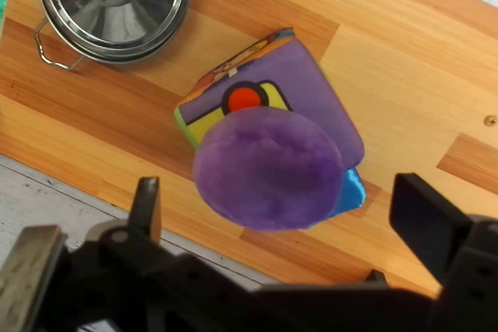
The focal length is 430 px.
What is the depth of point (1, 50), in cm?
33.1
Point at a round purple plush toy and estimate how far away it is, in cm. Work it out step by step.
Pixel: (267, 161)
Endpoints: (198, 149), (340, 189)
Size in pixels = sqrt((340 - 198)**2 + (189 - 149)**2) = 148 px
Real size ~ 6.4 cm
Distance = focal length * real size / size in pixels = 430 * 6.4 / 148 = 18.6 cm
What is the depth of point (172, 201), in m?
0.35
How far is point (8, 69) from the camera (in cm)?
33.6
